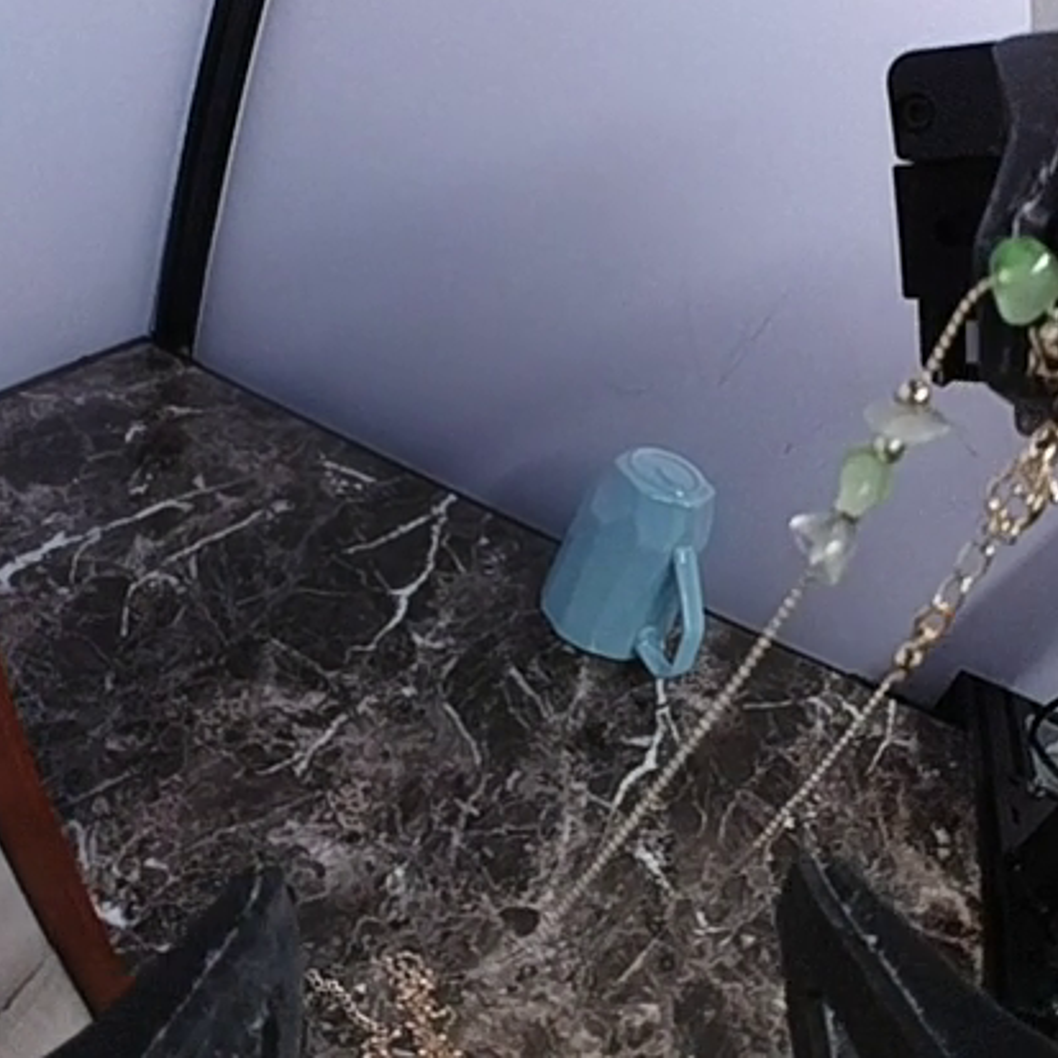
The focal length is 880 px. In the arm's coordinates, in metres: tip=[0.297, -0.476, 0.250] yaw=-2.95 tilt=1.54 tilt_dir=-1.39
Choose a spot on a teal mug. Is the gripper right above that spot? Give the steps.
Teal mug: at (628, 559)
Where the gripper would land: below the picture
Error right in the picture: about 0.102 m
Error up in the picture: about 0.353 m
Picture right, in the arm's axes = (cos(yaw), sin(yaw)) = (cos(-2.95), sin(-2.95)) = (-0.982, -0.190)
Picture up, in the arm's axes = (-sin(yaw), cos(yaw)) = (0.190, -0.982)
Move = error right * picture right + error up * picture up = 0.102 * (-0.982, -0.190) + 0.353 * (0.190, -0.982) = (-0.033, -0.366) m
Target = tip + move = (0.297, -0.476) + (-0.033, -0.366) = (0.264, -0.842) m
Length of the move = sqrt((-0.033)^2 + (-0.366)^2) = 0.367 m
Lined up (within 0.02 m)? 0.367 >= 0.02, so no
